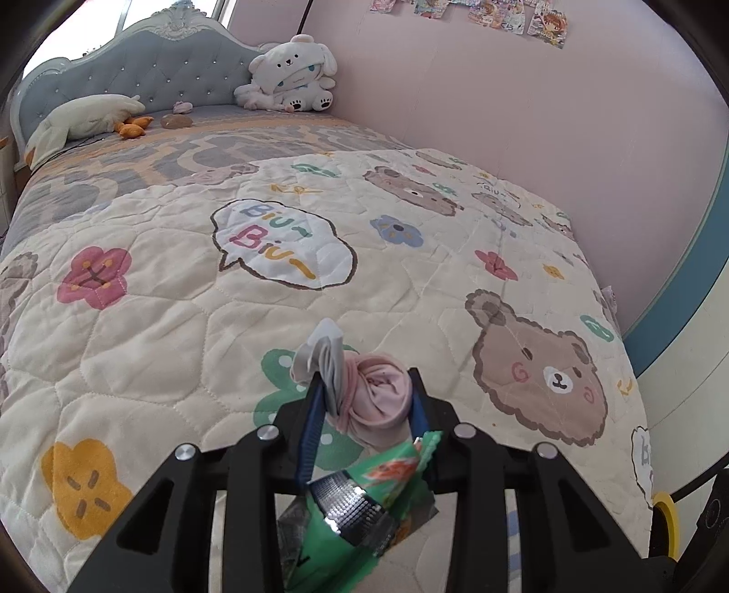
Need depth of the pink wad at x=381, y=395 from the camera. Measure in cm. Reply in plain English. The pink wad at x=381, y=395 is at a depth of 11.5 centimetres.
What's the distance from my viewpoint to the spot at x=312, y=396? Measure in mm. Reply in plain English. Seen from the camera, the spot at x=312, y=396 lies at a depth of 101 millimetres.
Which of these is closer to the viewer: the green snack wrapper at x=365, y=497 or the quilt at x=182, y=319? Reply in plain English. The green snack wrapper at x=365, y=497 and the quilt at x=182, y=319 differ in depth, and the closer of them is the green snack wrapper.
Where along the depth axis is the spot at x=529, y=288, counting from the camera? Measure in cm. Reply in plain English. From the lens, the spot at x=529, y=288 is about 39.4 centimetres away.
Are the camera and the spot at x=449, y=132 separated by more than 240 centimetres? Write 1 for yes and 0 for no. 0
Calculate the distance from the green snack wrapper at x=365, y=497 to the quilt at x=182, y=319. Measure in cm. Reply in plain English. The Euclidean distance from the green snack wrapper at x=365, y=497 to the quilt at x=182, y=319 measures 17.7 centimetres.
